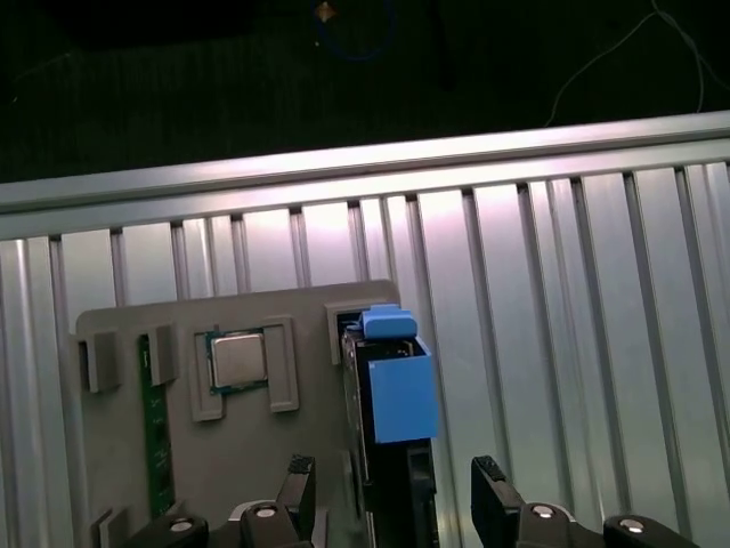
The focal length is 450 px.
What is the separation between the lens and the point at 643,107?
1197 mm

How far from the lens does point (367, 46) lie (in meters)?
1.153

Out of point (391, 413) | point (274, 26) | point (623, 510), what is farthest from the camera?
point (274, 26)

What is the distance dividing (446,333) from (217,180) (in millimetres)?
184

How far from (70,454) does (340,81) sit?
3.483ft

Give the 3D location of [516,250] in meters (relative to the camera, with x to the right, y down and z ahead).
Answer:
(0.104, -0.020, 0.310)

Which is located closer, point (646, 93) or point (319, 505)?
point (319, 505)

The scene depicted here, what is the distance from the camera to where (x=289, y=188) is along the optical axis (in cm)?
30.4

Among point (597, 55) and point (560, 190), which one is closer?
point (560, 190)

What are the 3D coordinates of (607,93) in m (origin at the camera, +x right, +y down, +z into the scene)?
(0.645, -0.495, 1.190)

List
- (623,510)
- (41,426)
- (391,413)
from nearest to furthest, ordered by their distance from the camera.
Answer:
1. (391,413)
2. (41,426)
3. (623,510)

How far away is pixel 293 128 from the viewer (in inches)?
44.21

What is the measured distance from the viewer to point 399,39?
115.9cm

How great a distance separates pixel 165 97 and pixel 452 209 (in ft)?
3.471

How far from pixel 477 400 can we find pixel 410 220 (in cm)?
12.9

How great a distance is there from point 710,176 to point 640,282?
0.095 m

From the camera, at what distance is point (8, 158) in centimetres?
108.1

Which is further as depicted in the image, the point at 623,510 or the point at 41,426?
the point at 623,510

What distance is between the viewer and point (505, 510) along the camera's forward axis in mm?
105

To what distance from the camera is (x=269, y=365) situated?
11.05 inches

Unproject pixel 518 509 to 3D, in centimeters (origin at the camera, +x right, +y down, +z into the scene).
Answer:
(3.6, 5.4, 10.5)

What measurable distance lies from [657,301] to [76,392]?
39.4 centimetres

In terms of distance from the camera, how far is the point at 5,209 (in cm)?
29.1
